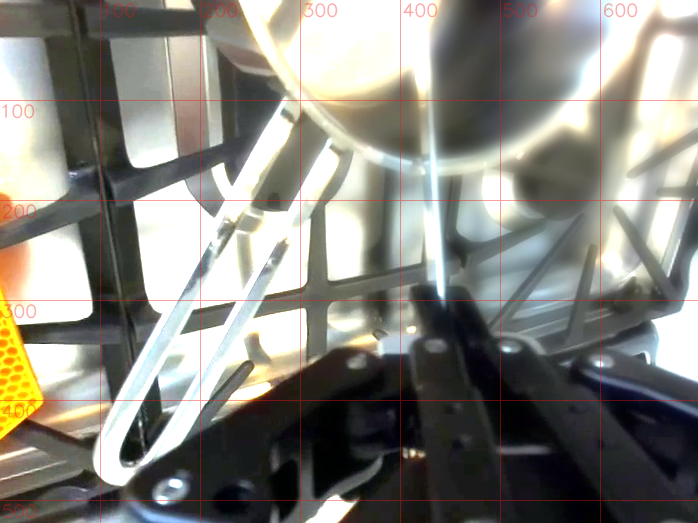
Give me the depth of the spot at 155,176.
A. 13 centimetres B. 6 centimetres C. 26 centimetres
C. 26 centimetres
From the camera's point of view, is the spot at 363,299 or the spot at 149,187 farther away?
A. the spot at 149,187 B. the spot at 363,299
B. the spot at 363,299
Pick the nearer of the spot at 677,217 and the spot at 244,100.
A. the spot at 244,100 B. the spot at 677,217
A. the spot at 244,100
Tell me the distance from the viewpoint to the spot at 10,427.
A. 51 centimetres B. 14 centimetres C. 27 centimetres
C. 27 centimetres
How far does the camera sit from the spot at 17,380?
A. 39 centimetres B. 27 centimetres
B. 27 centimetres
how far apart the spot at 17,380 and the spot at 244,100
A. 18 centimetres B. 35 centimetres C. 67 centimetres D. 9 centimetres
A. 18 centimetres
